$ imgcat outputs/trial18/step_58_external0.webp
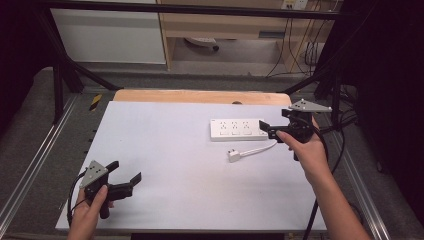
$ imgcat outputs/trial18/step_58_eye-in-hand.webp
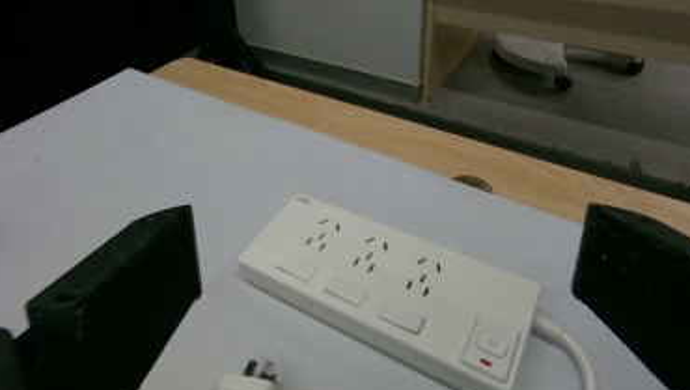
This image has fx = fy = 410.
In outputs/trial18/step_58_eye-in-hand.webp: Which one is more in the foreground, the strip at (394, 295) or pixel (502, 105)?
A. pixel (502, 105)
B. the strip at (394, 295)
B
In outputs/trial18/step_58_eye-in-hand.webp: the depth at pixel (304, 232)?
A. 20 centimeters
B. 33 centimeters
B
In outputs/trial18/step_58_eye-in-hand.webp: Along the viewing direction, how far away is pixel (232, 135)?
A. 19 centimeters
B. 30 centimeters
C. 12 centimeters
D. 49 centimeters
D
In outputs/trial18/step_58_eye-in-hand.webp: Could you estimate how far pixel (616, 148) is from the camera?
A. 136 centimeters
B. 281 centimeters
A
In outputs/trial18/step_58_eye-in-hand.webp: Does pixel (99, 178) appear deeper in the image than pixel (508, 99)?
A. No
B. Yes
A
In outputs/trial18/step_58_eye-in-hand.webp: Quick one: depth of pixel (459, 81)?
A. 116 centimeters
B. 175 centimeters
B
